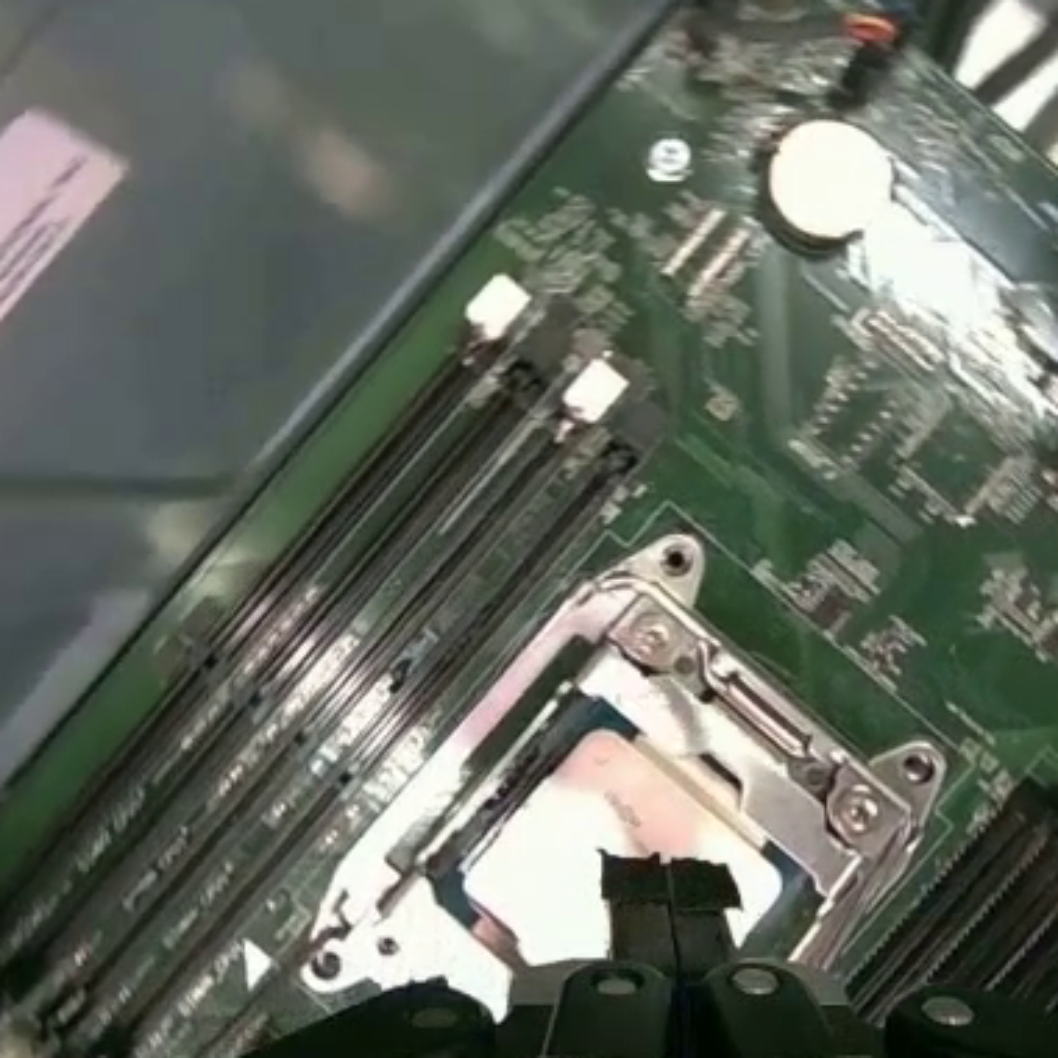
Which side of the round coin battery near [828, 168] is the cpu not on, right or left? right
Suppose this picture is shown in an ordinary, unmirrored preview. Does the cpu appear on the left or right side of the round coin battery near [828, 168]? left
